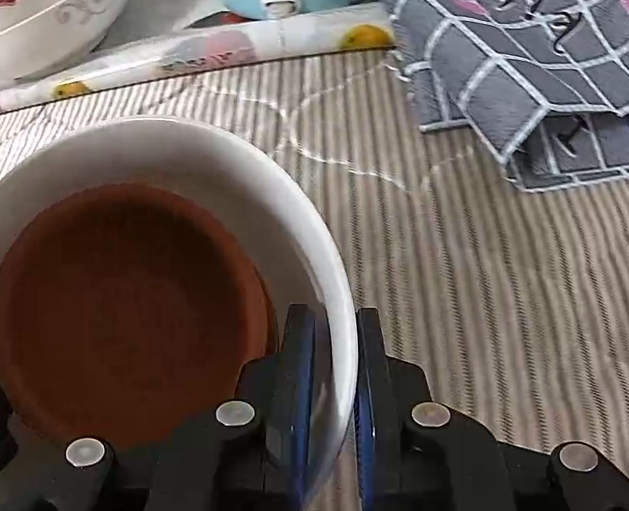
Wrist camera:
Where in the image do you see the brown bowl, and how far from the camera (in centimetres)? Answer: (128, 291), 12.3cm
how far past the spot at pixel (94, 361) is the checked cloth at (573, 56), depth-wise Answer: 14.3cm.
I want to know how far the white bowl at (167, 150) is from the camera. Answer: 12.7cm.
